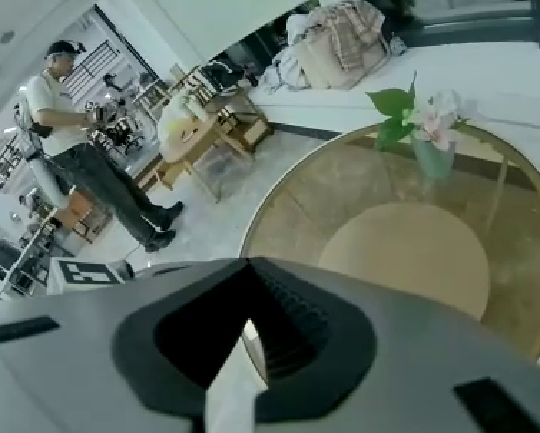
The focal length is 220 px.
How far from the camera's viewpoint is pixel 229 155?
195.9 centimetres

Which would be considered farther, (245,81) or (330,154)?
(245,81)

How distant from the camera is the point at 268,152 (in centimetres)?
160.3

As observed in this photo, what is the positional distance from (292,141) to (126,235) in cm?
221.8

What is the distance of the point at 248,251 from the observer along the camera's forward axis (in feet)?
1.759

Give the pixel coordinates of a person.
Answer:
[79, 149]

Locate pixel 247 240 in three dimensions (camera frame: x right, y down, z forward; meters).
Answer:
(-0.056, 0.059, 0.542)

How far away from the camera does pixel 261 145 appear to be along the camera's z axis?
1.728 m

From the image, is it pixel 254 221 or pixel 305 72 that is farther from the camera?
pixel 305 72

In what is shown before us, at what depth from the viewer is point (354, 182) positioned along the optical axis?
0.614 m

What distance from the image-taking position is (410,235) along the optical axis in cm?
56.7

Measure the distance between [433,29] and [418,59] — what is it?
15.6cm

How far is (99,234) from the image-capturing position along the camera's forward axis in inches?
117.10

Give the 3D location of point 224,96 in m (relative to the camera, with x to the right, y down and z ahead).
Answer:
(-0.354, -0.918, 1.468)

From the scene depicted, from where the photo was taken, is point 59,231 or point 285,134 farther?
point 59,231

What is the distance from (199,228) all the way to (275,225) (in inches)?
43.80

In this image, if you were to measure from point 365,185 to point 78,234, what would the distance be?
13.359 ft

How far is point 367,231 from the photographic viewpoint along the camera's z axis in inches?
25.56
